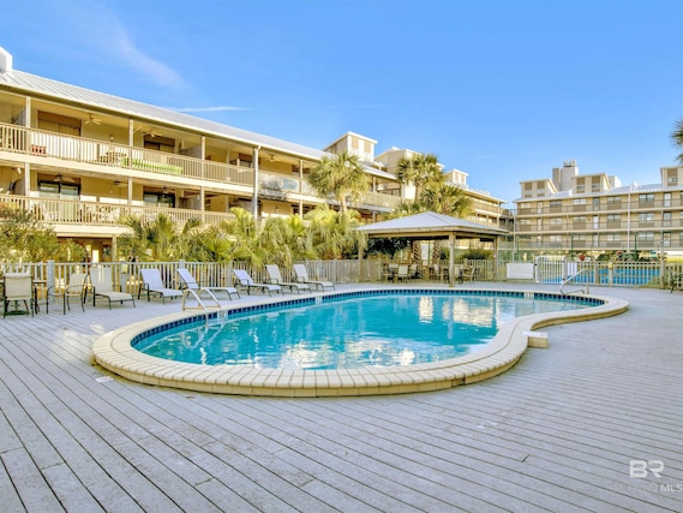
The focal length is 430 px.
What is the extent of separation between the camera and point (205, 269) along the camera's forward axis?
13229 millimetres

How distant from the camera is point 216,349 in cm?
700

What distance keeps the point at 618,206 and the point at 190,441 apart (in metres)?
53.5

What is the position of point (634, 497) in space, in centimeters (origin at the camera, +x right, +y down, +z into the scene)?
(153, 126, 231)

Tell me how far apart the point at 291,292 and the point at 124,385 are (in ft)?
32.4

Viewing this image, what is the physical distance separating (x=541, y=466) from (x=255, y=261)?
41.1ft

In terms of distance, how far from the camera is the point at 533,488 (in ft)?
7.79

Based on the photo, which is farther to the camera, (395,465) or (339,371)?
(339,371)

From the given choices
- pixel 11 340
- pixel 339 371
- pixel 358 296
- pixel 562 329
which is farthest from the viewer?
pixel 358 296

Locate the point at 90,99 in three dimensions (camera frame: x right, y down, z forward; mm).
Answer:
(-9772, -6123, 16338)

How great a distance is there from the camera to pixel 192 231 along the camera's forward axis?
45.4 ft

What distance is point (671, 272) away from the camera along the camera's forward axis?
56.1ft

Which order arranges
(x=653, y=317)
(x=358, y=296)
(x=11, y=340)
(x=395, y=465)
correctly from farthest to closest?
(x=358, y=296) → (x=653, y=317) → (x=11, y=340) → (x=395, y=465)

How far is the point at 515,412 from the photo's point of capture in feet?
11.7

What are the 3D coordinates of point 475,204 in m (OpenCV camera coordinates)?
(14.22, -5.48, 46.11)

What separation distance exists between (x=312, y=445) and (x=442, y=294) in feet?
44.1

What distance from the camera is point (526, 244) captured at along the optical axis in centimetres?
5182

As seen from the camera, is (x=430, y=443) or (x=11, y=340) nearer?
(x=430, y=443)

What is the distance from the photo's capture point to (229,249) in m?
13.7

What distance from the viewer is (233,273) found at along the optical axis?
13905 millimetres

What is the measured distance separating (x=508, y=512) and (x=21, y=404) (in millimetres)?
3736

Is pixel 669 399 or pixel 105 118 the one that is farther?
pixel 105 118

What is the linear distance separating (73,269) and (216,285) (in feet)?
13.2
